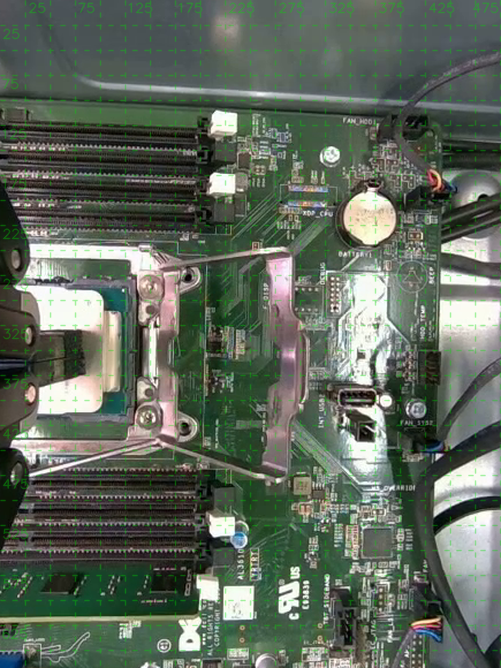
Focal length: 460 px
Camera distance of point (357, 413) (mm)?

173 millimeters

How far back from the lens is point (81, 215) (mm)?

162 millimeters

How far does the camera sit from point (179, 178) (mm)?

163 millimeters

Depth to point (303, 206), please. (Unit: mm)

170 millimeters

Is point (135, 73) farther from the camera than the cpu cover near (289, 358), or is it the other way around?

Point (135, 73)

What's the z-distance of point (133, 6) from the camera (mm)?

118 millimeters

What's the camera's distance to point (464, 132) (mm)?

183 millimeters

